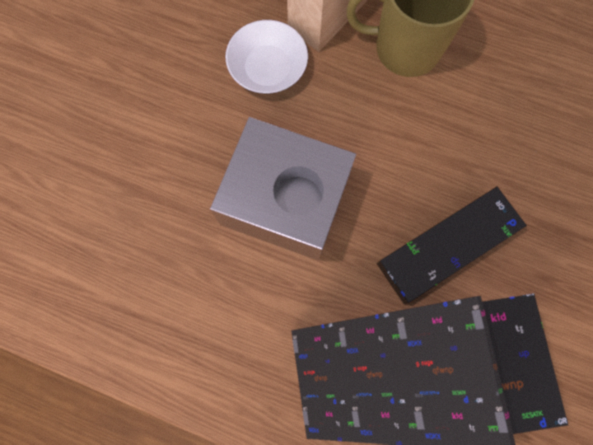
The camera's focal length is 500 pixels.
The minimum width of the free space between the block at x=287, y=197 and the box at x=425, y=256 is 6 cm.
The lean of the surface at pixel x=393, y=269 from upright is 89°.
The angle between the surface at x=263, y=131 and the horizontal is 0°.
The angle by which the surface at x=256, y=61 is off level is 0°.
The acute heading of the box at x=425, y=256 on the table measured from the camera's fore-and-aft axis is 57°.
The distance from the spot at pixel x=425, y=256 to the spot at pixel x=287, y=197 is 16 cm.
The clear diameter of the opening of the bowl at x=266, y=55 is 9 cm.
